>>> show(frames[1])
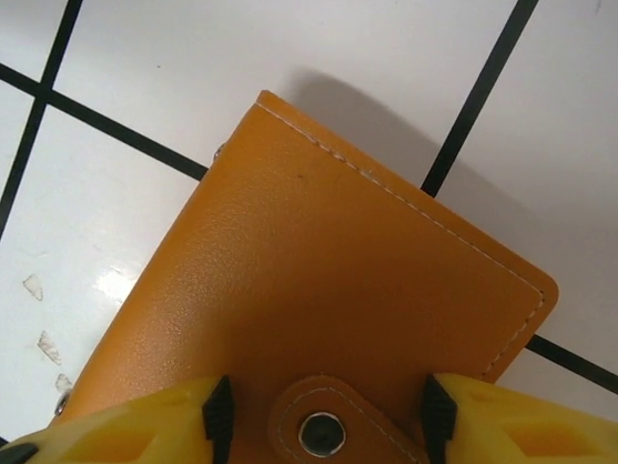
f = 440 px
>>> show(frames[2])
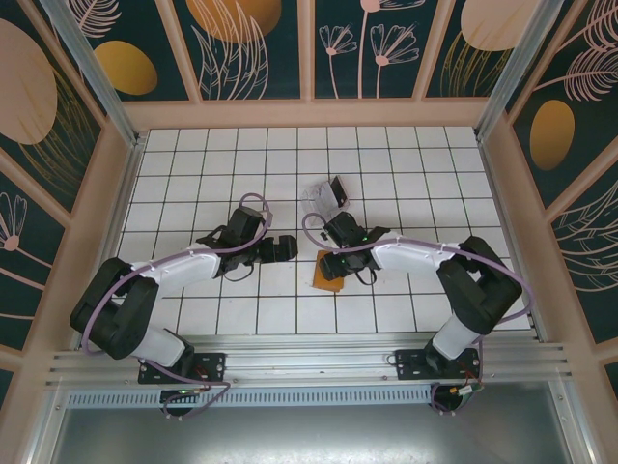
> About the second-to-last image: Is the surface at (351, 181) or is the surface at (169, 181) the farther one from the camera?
the surface at (169, 181)
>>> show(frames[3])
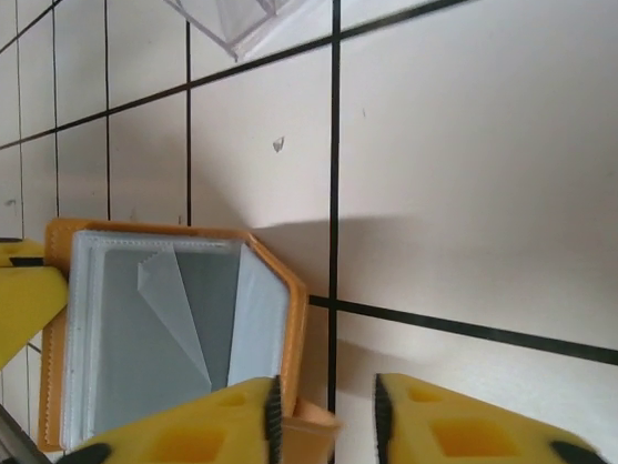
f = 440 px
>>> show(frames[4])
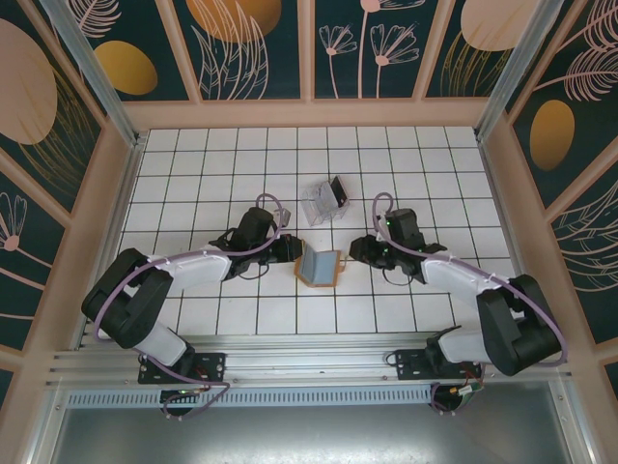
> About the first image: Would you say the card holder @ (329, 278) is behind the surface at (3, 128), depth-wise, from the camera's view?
no
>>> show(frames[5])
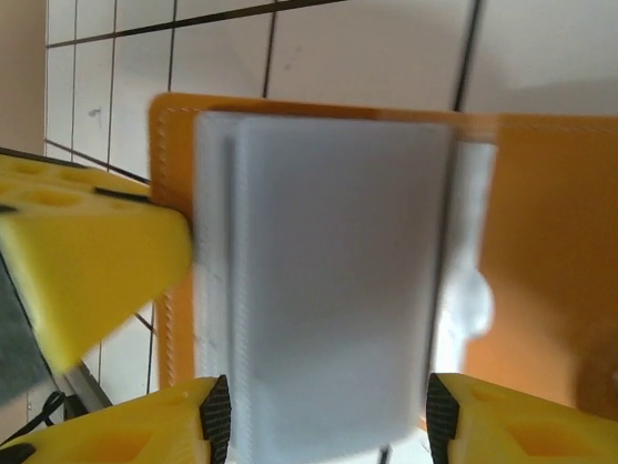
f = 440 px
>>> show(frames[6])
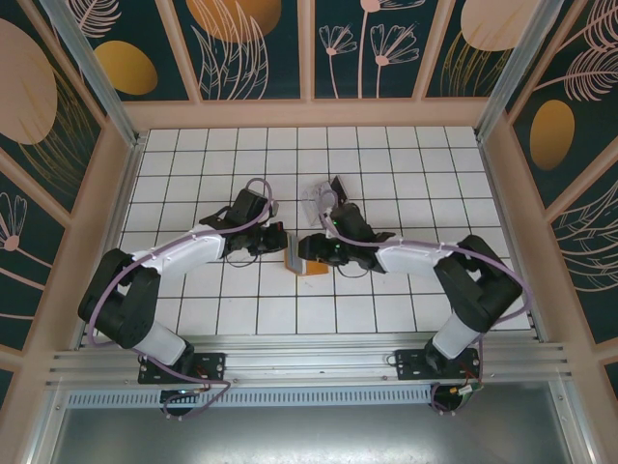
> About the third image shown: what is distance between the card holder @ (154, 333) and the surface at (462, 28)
~161 mm
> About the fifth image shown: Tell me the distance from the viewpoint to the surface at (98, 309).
~92 mm
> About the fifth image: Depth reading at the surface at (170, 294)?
~112 mm
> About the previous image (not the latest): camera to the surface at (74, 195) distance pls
~98 mm
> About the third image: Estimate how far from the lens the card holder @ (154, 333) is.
~183 mm
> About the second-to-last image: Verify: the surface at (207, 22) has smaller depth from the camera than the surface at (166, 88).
yes
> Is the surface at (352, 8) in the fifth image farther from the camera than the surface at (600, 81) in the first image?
yes
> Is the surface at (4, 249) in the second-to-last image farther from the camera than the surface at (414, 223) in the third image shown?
no
